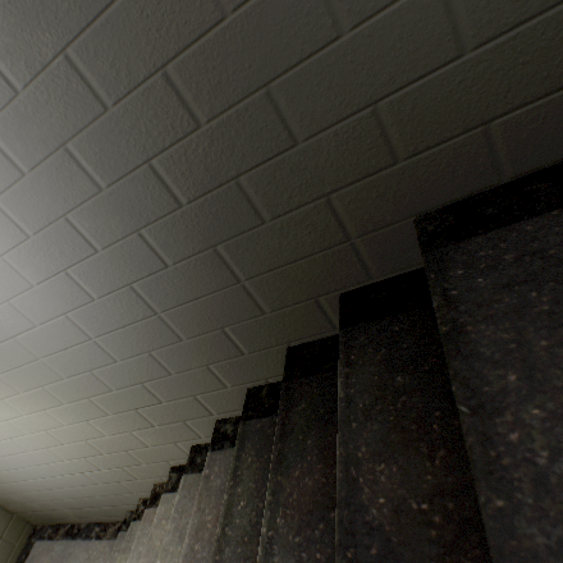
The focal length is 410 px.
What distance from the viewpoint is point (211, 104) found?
40.8 inches

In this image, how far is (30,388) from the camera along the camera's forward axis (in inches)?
81.5

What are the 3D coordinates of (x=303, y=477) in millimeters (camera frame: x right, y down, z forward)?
(56, 553, 1162)

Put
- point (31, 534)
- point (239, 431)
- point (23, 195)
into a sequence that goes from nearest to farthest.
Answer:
point (23, 195) < point (239, 431) < point (31, 534)

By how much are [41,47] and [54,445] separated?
2.41 meters

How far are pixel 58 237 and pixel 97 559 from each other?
2.97 m

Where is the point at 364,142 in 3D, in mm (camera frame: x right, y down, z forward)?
(200, -350, 1068)

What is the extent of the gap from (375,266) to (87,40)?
3.29 feet

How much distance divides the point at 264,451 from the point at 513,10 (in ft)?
4.70

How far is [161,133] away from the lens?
3.60 feet

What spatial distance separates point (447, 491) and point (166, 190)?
1021 mm

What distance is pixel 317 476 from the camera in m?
1.15

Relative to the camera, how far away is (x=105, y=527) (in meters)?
3.27

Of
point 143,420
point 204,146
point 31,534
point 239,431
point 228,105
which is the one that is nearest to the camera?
point 228,105

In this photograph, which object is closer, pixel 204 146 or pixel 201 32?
pixel 201 32

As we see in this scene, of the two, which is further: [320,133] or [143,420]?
[143,420]

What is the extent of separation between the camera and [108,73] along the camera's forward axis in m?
1.01

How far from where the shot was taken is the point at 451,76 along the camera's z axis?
958mm

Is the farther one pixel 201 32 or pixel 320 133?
pixel 320 133

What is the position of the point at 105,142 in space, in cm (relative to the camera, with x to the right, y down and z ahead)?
(-51, -40, 113)

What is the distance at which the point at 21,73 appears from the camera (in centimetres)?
103

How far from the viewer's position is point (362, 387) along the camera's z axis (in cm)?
107

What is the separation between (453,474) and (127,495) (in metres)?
2.77
